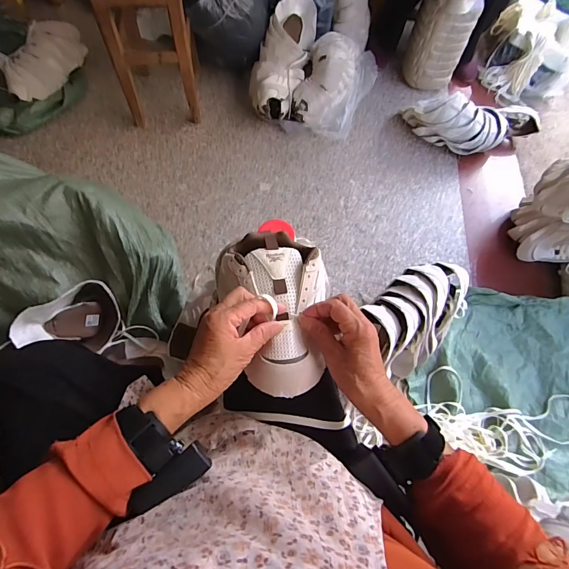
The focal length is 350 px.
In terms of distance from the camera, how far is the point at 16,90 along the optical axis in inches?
40.32

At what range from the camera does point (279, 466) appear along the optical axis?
34.9 cm

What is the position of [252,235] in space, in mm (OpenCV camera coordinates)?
(-43, -66, 459)

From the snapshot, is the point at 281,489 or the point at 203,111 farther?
the point at 203,111

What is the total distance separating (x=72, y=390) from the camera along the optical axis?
0.46m

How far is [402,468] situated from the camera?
1.176ft

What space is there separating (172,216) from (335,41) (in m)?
0.79

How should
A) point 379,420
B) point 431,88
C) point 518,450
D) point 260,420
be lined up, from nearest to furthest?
1. point 379,420
2. point 260,420
3. point 518,450
4. point 431,88

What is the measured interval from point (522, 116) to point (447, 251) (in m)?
0.76

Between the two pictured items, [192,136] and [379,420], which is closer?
[379,420]

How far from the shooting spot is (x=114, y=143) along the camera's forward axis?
1.09m

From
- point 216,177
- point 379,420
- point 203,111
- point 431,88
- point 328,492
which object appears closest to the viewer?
point 328,492

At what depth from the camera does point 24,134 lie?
3.454 feet

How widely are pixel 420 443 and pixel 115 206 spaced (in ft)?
2.48

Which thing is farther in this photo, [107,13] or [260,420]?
[107,13]

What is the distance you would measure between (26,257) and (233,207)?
1.720 feet

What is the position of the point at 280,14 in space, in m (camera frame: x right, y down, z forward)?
(-0.016, -0.906, 1.140)

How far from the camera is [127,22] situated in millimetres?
1058

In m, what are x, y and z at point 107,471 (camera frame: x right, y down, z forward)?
(-0.140, 0.146, 0.280)

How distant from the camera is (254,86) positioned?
115.4 cm

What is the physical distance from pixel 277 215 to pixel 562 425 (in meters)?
0.88

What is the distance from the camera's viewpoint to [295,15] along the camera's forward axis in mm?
1149

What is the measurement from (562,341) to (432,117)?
74.4cm
